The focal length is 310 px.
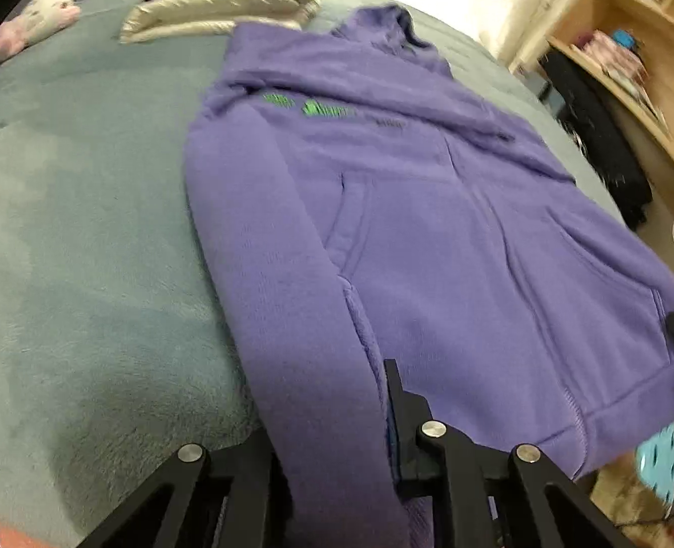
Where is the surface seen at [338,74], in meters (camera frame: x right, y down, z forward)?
(-0.002, -0.216, 0.287)

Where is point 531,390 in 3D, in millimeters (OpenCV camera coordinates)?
(100, 59, 130)

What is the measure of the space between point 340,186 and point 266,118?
0.09 metres

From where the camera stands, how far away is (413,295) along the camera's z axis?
0.489ft

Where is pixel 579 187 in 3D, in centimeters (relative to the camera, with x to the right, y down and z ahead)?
(46.7, -17.9, 45.3)

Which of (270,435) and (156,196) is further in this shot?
(156,196)

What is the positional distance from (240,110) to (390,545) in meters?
0.26

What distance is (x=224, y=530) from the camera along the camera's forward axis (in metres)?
0.04

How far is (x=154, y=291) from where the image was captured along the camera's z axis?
0.398 ft

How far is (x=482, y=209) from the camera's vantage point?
0.22 m

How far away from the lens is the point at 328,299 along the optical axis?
0.329ft

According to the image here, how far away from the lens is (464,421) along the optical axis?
116 mm

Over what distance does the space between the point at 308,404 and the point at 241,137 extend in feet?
0.51

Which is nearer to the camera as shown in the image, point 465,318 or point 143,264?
point 143,264

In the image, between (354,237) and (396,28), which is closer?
(354,237)

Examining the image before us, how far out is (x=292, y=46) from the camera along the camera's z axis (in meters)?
0.30

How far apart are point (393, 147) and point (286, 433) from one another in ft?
0.76

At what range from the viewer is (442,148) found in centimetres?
27.8

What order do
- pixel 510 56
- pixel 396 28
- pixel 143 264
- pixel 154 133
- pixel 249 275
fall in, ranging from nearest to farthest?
pixel 249 275
pixel 143 264
pixel 154 133
pixel 396 28
pixel 510 56

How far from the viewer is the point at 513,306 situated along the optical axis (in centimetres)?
16.6

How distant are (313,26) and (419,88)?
26.6 centimetres

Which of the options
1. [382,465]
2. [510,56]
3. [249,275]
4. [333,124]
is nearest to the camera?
[382,465]

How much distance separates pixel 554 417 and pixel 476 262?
10.5cm
